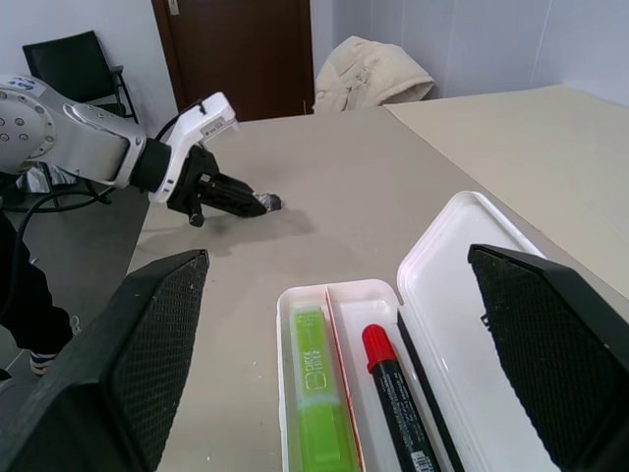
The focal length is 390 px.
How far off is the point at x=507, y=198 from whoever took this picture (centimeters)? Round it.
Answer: Measured from the camera, the point at x=507, y=198 is 44 cm away.
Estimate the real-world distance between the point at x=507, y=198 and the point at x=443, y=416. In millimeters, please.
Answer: A string stretched from the point at x=507, y=198 to the point at x=443, y=416 would measure 311 mm.
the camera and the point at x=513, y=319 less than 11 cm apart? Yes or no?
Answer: Yes.
